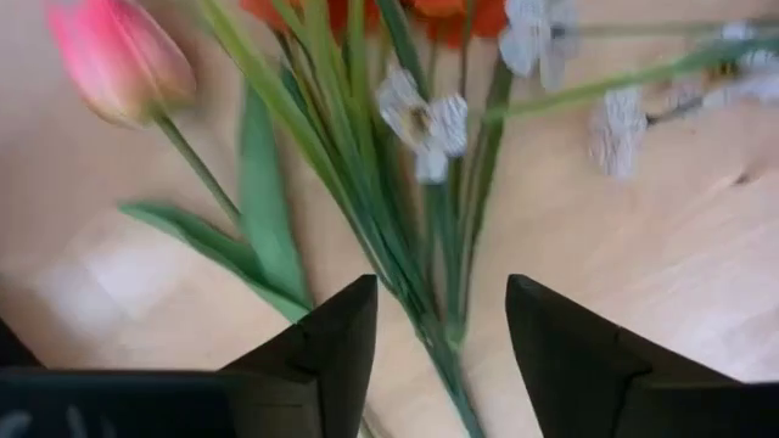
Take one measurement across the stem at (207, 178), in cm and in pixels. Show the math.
True size ≈ 4.5 cm
Edge pixels: (159, 116), (239, 219)
Size in pixels = √((239 − 159)² + (219 − 116)²) = 130 px
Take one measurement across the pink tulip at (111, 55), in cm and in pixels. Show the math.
True size ≈ 3.1 cm
Edge pixels: (72, 77), (162, 29)
Size in pixels = √((162 − 72)² + (77 − 29)²) = 102 px
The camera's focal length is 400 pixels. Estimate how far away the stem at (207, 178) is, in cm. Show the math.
Distance = focal length × true size ÷ size in pixels = 400 × 4.5 ÷ 130 = 13.8 cm
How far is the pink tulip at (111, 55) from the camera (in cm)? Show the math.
Distance = focal length × true size ÷ size in pixels = 400 × 3.1 ÷ 102 = 12.2 cm
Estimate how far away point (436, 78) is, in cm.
14.3
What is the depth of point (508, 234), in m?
0.15
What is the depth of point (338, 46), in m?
0.14
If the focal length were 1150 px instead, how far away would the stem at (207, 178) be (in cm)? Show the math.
Distance = focal length × true size ÷ size in pixels = 1150 × 4.5 ÷ 130 = 39.8 cm
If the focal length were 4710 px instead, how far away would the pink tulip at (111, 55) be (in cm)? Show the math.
Distance = focal length × true size ÷ size in pixels = 4710 × 3.1 ÷ 102 = 143.1 cm
